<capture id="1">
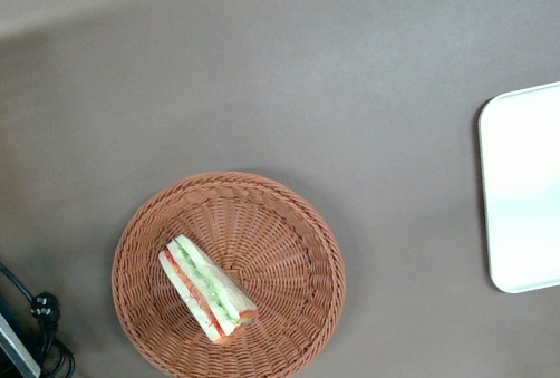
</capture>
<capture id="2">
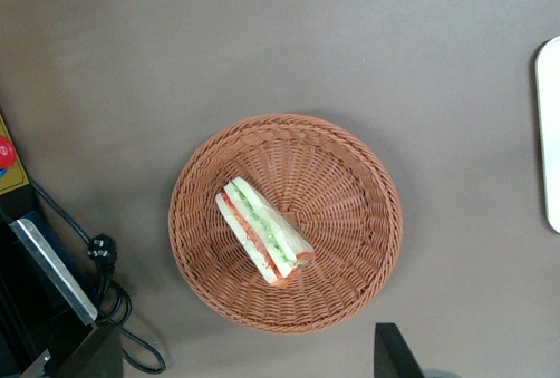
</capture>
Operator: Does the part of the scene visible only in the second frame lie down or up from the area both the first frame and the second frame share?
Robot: Down
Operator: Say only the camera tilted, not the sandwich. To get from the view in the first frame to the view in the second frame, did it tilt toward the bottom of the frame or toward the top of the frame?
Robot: Toward the bottom of the frame
